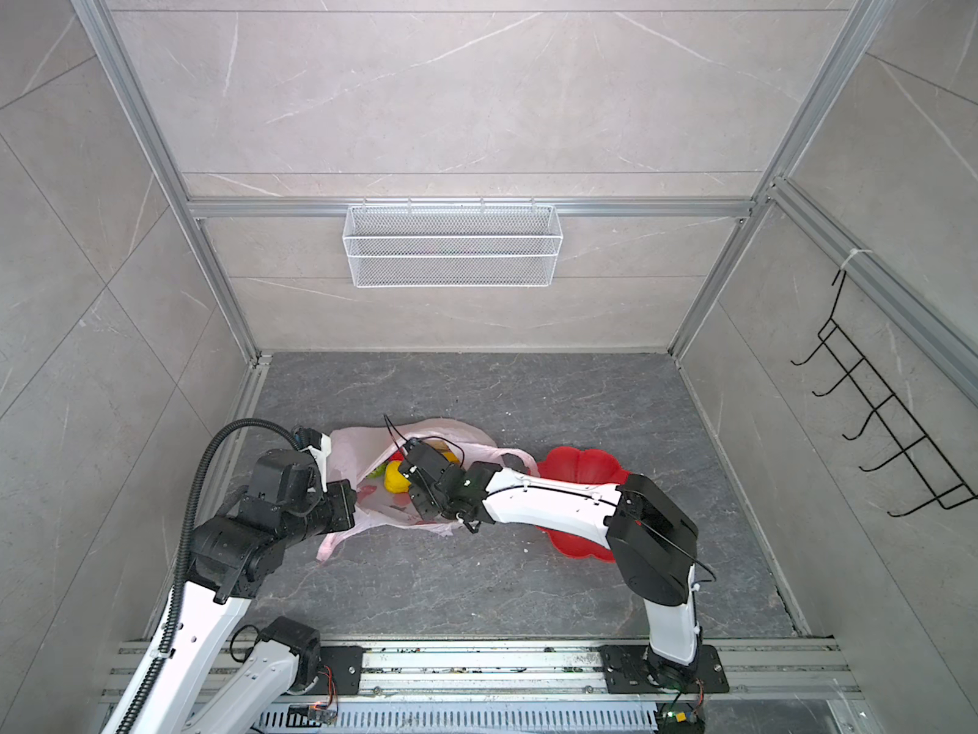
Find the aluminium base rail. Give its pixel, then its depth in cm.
(336, 676), 74.1 cm
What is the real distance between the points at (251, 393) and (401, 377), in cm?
39.9
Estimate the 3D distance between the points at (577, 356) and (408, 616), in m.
0.786
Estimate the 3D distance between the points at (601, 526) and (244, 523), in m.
0.401
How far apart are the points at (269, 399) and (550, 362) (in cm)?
74.8
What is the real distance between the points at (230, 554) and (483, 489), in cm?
32.0
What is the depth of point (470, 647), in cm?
78.1
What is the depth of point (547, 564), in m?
0.868
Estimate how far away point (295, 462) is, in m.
0.513
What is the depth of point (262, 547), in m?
0.466
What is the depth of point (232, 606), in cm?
43.5
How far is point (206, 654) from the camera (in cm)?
42.5
